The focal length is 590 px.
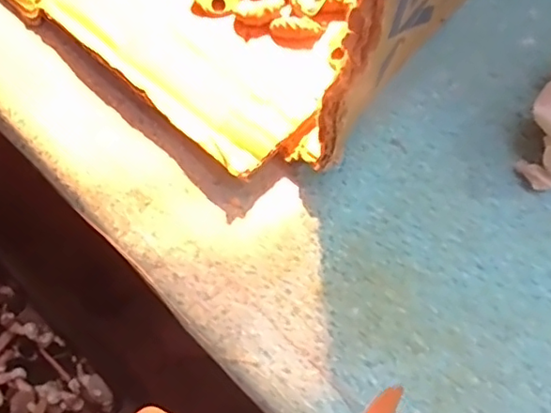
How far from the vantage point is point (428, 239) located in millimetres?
262

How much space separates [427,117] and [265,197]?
88 millimetres

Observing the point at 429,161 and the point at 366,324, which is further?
the point at 429,161

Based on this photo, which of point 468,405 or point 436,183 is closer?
point 468,405

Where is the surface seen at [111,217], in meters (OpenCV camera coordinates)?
(-0.074, 0.006, 0.263)

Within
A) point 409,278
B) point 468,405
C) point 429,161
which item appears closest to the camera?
point 468,405

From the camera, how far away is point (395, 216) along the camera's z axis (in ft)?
0.87

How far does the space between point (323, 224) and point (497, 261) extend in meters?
0.08

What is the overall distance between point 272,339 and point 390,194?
8.6 centimetres

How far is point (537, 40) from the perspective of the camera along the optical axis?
311 mm

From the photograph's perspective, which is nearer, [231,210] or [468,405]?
[468,405]

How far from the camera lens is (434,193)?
272 millimetres

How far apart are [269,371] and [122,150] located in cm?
12.3

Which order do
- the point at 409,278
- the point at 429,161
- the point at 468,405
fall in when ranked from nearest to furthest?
the point at 468,405, the point at 409,278, the point at 429,161

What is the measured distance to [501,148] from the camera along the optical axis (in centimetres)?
28.3

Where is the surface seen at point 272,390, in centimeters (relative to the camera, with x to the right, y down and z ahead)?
(-0.1, 7.5, 23.0)

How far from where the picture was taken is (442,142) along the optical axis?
28.3cm

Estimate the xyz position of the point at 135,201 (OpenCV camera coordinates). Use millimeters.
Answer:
(-63, -1, 266)

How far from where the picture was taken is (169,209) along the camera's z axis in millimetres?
265

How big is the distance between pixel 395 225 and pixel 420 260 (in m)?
0.02

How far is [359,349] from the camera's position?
23.9 cm

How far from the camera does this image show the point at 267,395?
230mm

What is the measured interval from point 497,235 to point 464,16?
0.12m
